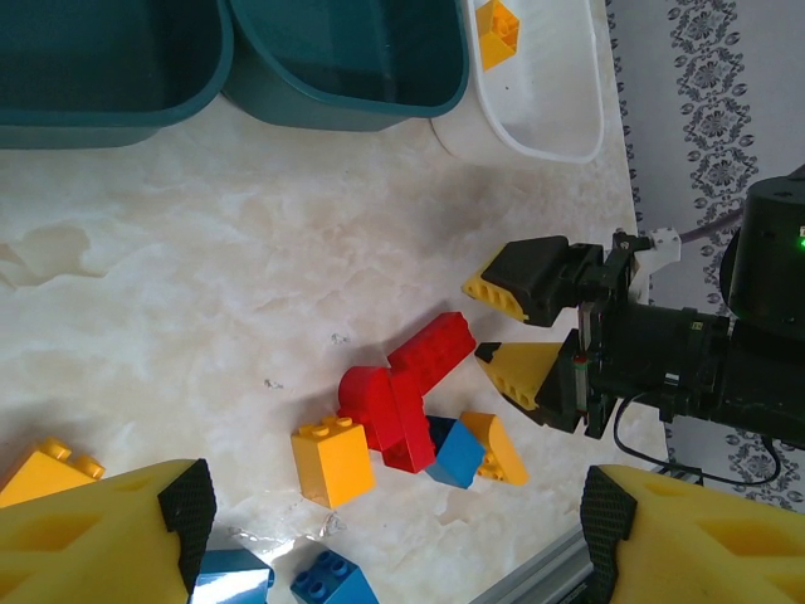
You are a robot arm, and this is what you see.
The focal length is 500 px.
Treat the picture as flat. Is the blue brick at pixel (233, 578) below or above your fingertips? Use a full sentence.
The blue brick at pixel (233, 578) appears below the fingertips in the picture.
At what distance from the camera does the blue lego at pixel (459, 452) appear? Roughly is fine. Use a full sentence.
The camera is separated from the blue lego at pixel (459, 452) by 0.33 metres.
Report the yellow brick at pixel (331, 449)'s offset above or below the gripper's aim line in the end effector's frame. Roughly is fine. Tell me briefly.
Shift 0.12 metres down.
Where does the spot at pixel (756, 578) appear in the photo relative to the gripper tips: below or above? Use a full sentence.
In the photo, the spot at pixel (756, 578) is below the gripper tips.
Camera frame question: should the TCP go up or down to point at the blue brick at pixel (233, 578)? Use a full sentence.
To line up on the blue brick at pixel (233, 578), the camera view shows the gripper should go down.
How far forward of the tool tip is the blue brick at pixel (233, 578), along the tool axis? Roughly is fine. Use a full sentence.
Depth-wise, along the approach, the blue brick at pixel (233, 578) lies in front of the fingers by 0.08 metres.
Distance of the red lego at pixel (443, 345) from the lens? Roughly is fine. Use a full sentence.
The red lego at pixel (443, 345) appears at a camera distance of 0.35 metres.
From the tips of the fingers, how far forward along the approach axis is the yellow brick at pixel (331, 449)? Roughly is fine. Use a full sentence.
Along the gripper's pointing direction, the yellow brick at pixel (331, 449) lies ahead of the fingertips by 0.14 metres.
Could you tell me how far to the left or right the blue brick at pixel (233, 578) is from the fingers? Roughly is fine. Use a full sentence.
The left/right gap between the gripper fingers and the blue brick at pixel (233, 578) measures 0.08 metres left.
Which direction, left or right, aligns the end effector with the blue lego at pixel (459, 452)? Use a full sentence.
Relative to my fingers, the blue lego at pixel (459, 452) is on my right.
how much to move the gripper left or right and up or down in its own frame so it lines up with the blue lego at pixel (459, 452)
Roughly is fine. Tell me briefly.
It's 0.04 metres right and 0.16 metres down.
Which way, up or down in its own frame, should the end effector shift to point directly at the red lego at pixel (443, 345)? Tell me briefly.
It's down in the gripper's frame.
